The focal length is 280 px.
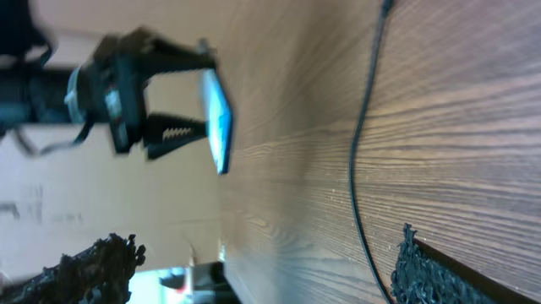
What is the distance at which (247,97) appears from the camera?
651mm

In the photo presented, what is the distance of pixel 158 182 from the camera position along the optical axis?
3.037ft

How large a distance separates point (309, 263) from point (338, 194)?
0.131 metres

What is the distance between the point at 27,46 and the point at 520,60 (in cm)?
35.7

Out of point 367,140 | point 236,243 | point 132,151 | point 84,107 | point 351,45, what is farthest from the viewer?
point 132,151

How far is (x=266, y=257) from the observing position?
1.813 ft

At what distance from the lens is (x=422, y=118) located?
223mm

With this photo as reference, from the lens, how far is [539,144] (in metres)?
0.155

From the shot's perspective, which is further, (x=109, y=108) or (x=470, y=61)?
(x=109, y=108)

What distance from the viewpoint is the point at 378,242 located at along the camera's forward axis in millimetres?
271

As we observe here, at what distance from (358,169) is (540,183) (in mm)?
151

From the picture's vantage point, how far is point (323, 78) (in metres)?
0.354

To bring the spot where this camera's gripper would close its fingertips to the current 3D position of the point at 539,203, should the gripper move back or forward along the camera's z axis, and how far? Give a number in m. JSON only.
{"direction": "forward", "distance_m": 0.061}

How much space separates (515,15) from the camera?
16.5cm

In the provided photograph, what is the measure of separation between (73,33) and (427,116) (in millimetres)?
1030

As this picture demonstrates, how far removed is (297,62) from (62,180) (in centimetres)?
81.3

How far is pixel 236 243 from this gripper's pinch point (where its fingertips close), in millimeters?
714

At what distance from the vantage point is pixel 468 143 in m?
0.190

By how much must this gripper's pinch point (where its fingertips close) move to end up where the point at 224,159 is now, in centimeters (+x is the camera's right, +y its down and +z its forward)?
(-3.8, -2.8, 14.5)

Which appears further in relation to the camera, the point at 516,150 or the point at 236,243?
the point at 236,243

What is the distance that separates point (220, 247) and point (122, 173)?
0.411m

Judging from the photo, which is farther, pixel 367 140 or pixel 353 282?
pixel 353 282

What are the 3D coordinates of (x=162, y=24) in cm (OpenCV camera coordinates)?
(-32.0, -38.4, 82.9)

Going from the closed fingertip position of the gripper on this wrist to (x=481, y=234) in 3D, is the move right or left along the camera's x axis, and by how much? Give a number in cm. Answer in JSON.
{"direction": "right", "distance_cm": 14.5}

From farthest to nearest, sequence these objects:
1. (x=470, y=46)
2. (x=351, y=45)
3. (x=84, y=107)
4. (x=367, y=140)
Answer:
(x=351, y=45), (x=367, y=140), (x=84, y=107), (x=470, y=46)

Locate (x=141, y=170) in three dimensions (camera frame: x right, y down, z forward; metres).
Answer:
(-0.420, 0.064, 0.909)

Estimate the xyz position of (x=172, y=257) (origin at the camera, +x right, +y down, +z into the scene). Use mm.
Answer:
(-319, 360, 917)
